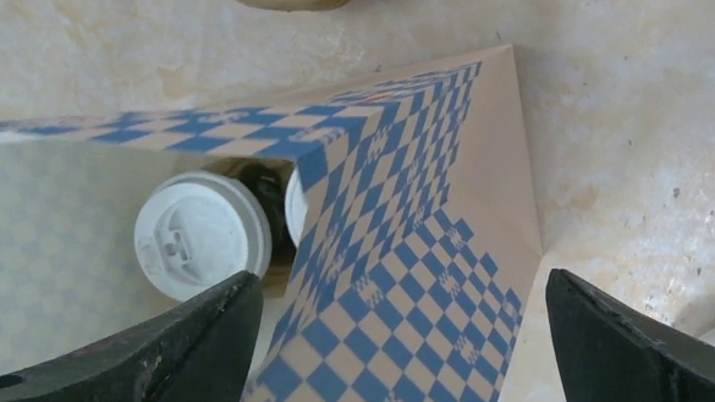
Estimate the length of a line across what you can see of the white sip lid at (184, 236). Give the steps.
Physical span ≈ 8.7 cm
Edge pixels: (135, 253), (262, 211)
Span in the image = √((262 − 135)² + (253 − 211)²) = 134 px
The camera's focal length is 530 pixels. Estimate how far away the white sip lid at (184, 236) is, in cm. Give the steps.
Distance = focal length × physical span / span in the image = 530 × 8.7 / 134 = 34.4 cm
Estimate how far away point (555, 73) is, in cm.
35.3
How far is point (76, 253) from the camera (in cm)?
33.6
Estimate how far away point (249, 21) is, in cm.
41.5
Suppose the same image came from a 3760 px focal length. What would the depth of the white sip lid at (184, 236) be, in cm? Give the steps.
Distance = focal length × physical span / span in the image = 3760 × 8.7 / 134 = 244.1 cm
